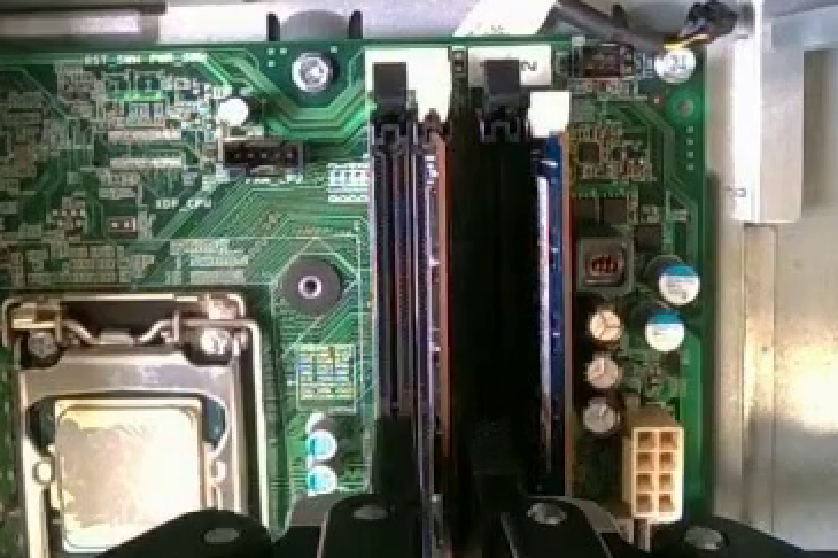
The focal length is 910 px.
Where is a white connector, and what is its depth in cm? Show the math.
Location: (655, 465)
Edges: (623, 466), (683, 466)
Size in pixels = 683 − 623 = 60 px
Physical size ≈ 1.2 cm
Distance from the camera = focal length × physical size ÷ size in pixels = 910 × 1.2 ÷ 60 = 18.2 cm
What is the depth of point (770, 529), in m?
0.202
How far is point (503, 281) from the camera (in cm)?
16.4
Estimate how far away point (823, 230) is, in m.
0.199
